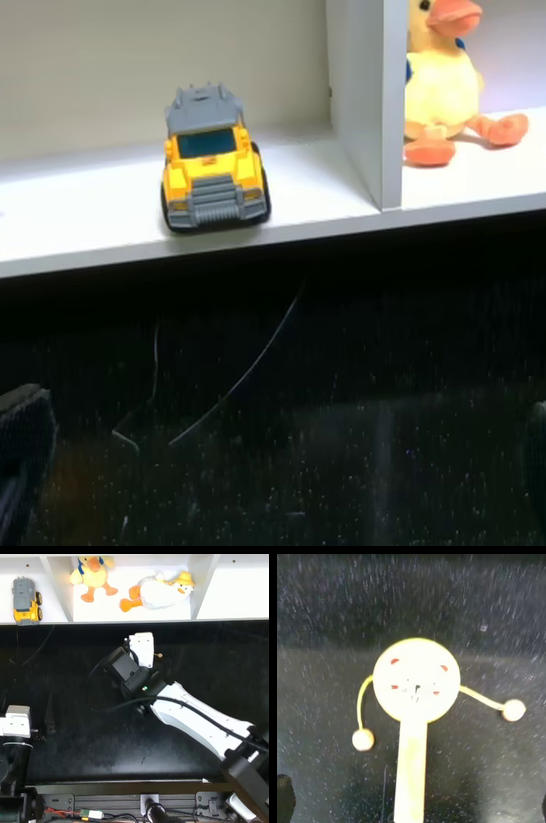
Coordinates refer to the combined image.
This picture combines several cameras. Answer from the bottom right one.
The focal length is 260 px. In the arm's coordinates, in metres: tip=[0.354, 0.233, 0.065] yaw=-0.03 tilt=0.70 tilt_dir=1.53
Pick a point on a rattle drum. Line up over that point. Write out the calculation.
Rattle drum: pixel (416, 683)
Going straight down, the gripper lands at: (419, 775)
Gap right in the picture ≈ -0.004 m
Gap up in the picture ≈ 0.051 m
Picture right, in the arm's axes = (cos(yaw), sin(yaw)) = (cos(-0.03), sin(-0.03)) = (1.000, -0.030)
Picture up, in the arm's axes = (-sin(yaw), cos(yaw)) = (0.030, 1.000)
Move = gap right × picture right + gap up × picture up = -0.004 × (1.000, -0.030) + 0.051 × (0.030, 1.000) = (-0.002, 0.051) m
Goal = tip + move = (0.354, 0.233) + (-0.002, 0.051) = (0.352, 0.284) m
Length of the move = √((-0.002)² + 0.051²) = 0.051 m
Lined up before the move (within 0.02 m)? 0.051 ≥ 0.02, so no
